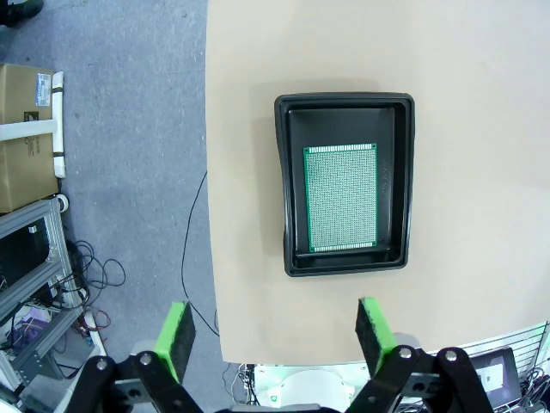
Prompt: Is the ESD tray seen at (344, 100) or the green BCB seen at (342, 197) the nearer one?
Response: The ESD tray is nearer.

